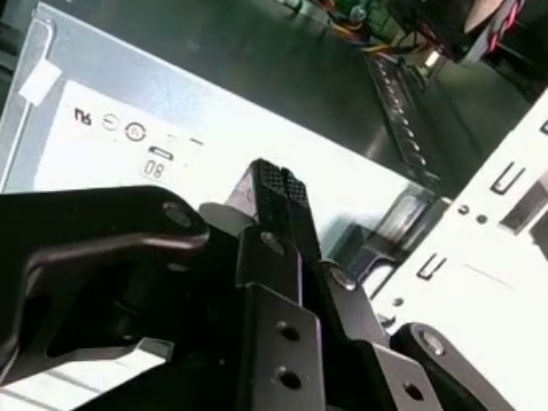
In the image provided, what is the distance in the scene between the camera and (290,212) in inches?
5.75

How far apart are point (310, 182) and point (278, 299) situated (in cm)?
11.6

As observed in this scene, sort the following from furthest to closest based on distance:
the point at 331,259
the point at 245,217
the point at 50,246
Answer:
the point at 331,259
the point at 245,217
the point at 50,246

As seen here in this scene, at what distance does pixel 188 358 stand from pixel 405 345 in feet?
0.151

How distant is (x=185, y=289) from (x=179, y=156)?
10.1cm

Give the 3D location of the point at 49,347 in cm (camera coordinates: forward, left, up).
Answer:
(9.6, 3.5, -2.2)

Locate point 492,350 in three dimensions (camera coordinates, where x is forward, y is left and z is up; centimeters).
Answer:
(46.7, -15.8, -10.6)

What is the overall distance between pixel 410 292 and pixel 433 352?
0.104 meters

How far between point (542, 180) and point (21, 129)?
0.999 ft

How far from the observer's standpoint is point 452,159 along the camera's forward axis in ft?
0.793

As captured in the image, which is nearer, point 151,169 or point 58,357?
point 58,357

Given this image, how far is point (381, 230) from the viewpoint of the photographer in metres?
0.222

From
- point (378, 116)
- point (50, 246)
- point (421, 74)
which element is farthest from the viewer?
point (421, 74)

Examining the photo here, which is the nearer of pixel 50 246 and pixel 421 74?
pixel 50 246

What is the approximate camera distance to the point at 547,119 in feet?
0.610

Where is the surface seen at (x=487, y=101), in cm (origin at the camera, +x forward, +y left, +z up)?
(24.1, -7.8, 3.8)

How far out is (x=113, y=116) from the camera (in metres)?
0.200

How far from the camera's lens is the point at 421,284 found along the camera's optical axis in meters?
0.216

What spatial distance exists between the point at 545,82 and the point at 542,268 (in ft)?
0.908

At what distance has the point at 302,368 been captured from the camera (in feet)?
0.284

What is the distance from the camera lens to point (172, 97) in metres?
0.197

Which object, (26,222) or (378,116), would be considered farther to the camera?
(378,116)

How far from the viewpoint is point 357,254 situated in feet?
0.715
